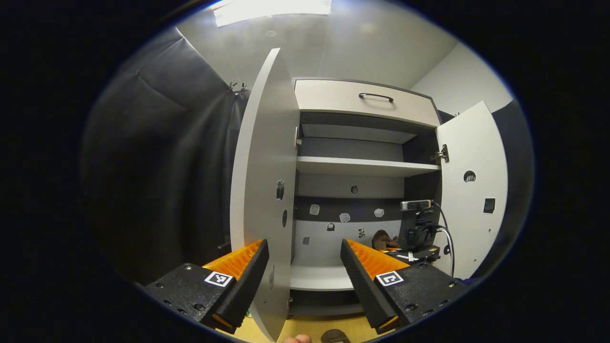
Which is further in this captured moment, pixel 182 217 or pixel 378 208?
pixel 378 208

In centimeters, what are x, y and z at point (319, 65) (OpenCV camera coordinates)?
(16.7, -147.2, 140.3)

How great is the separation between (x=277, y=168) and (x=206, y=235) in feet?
1.83

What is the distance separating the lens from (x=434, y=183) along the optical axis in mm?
376

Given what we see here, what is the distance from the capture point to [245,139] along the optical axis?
12.7 centimetres

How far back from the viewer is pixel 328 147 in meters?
0.66

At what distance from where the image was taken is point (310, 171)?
0.59m

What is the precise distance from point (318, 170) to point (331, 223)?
287 mm

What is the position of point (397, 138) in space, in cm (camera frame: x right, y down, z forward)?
(39.3, -17.0, 55.2)

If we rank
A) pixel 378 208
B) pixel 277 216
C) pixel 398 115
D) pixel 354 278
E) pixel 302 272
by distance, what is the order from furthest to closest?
pixel 378 208 > pixel 302 272 > pixel 398 115 > pixel 277 216 > pixel 354 278

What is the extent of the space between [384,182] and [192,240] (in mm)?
858

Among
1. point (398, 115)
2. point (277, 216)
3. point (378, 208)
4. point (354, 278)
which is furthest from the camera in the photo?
point (378, 208)

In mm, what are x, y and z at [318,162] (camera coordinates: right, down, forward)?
(36, -32, 405)

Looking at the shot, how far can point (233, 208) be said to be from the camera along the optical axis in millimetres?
119

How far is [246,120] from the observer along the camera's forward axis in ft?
0.43

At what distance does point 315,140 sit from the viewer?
26.08 inches

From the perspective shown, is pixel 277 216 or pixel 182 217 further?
pixel 182 217

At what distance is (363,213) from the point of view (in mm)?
616

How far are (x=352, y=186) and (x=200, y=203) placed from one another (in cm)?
64.8

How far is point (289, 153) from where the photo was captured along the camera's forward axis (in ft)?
1.02

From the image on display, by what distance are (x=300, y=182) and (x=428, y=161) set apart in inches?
20.65

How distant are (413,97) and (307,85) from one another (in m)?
0.37

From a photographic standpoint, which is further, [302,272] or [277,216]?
[302,272]
